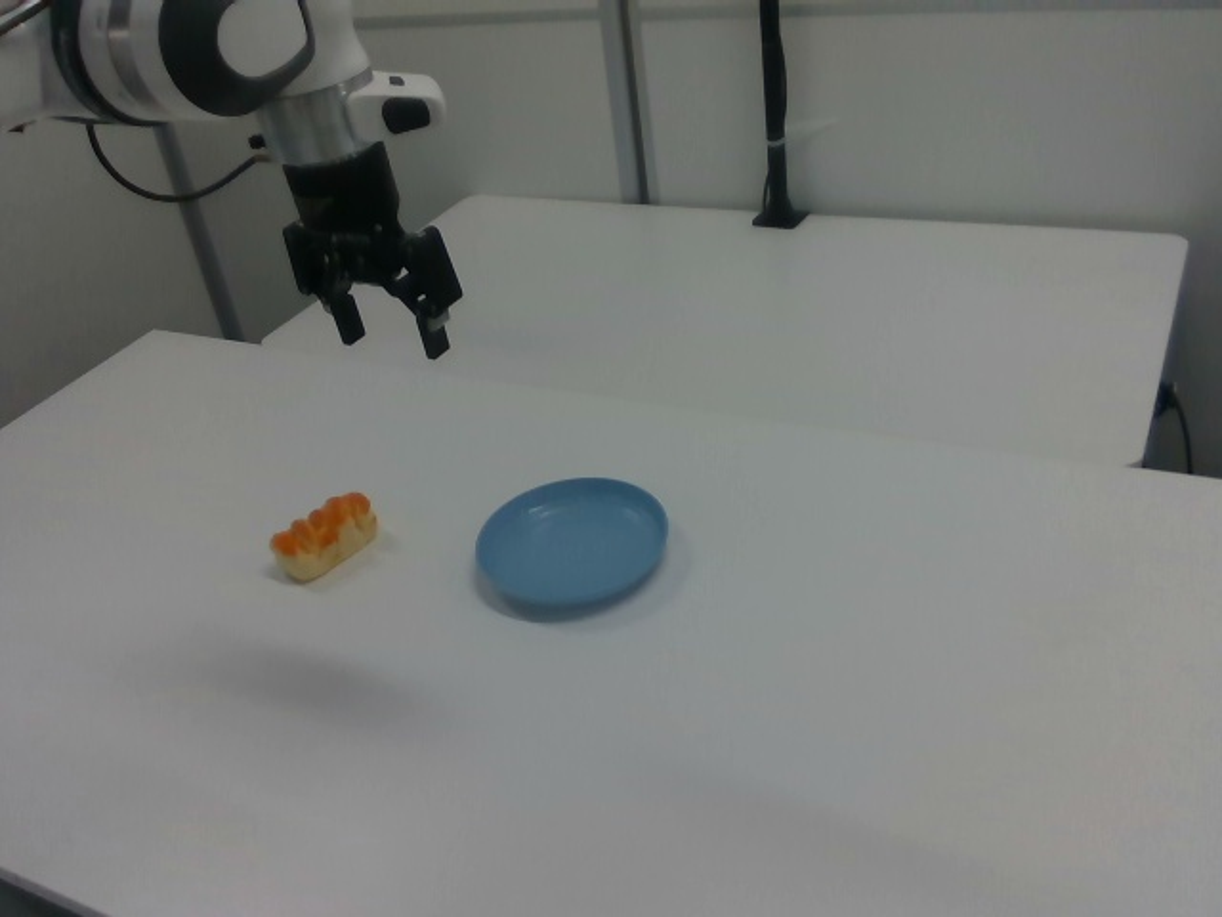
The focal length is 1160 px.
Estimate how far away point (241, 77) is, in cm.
70.3
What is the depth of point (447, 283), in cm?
87.3
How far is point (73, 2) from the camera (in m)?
0.712
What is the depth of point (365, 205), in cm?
83.7
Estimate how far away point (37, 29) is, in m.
0.719
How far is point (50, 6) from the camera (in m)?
0.719
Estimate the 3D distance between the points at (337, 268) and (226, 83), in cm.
20.8
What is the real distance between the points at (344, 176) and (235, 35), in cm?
14.3
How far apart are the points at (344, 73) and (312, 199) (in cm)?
9.3
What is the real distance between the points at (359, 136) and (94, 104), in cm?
16.9
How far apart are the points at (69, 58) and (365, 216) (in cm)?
21.2
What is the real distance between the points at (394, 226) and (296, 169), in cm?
8.0
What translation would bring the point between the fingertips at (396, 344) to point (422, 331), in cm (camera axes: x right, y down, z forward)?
2.9, -0.6, -4.5
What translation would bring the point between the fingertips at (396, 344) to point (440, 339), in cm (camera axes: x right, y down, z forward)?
4.2, 0.0, -4.2
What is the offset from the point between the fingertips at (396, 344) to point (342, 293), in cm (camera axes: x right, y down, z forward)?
-4.4, -4.2, 0.2
